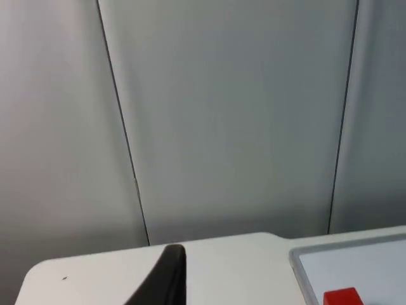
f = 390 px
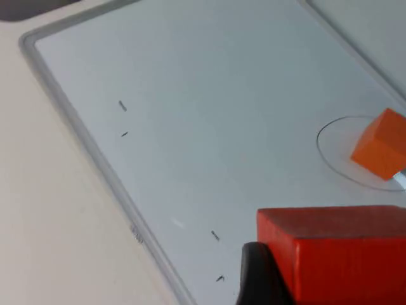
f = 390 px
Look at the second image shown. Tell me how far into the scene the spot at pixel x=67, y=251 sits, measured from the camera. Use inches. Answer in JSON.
{"estimate_in": 15.1}
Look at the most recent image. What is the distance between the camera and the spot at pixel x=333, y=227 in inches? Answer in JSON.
{"estimate_in": 4.1}
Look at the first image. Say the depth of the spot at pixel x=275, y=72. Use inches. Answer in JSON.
{"estimate_in": 25.4}
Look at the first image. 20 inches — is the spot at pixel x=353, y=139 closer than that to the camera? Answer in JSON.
{"estimate": false}
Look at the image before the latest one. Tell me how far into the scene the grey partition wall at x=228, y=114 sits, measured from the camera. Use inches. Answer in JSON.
{"estimate_in": 26.9}
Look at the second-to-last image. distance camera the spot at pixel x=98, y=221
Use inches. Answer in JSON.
{"estimate_in": 31.3}
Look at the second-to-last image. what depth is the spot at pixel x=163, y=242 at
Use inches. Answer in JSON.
{"estimate_in": 33.0}
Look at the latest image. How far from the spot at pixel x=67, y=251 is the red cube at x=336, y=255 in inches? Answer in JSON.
{"estimate_in": 13.5}
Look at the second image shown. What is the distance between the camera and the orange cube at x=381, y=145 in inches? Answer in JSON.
{"estimate_in": 16.7}
